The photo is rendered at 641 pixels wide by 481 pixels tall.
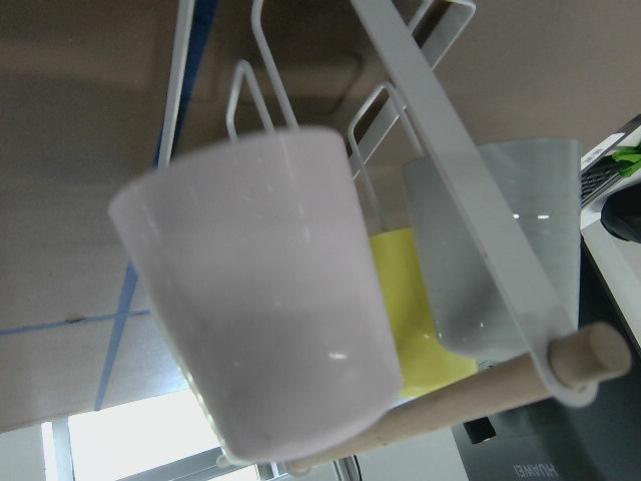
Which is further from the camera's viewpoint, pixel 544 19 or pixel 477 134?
pixel 477 134

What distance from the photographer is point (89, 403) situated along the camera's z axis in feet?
2.249

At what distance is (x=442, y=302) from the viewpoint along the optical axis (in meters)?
0.197

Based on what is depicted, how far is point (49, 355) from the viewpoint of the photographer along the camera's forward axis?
1.526ft

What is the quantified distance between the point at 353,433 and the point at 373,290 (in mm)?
48

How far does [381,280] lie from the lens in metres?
0.236

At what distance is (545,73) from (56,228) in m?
0.330

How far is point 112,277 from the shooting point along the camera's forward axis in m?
0.364

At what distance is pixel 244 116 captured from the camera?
24.8 cm

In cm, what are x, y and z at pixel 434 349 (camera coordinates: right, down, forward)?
(5.6, 5.5, 23.2)

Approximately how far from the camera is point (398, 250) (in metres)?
0.232

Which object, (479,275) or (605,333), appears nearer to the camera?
(605,333)

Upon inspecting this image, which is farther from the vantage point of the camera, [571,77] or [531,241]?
[571,77]

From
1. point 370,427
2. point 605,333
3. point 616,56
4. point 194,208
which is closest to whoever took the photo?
point 605,333

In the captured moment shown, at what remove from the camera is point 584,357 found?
11.6 centimetres

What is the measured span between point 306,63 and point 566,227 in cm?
13.9

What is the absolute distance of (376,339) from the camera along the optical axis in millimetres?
159

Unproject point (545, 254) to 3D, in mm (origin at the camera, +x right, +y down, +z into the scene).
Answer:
(86, 6, 179)

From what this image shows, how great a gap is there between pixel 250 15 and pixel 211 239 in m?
0.107

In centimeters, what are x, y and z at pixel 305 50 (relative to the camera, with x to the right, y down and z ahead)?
(-0.7, -8.9, 21.9)

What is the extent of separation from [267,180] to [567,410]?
2.067 ft

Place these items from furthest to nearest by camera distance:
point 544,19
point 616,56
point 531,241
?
point 616,56, point 544,19, point 531,241
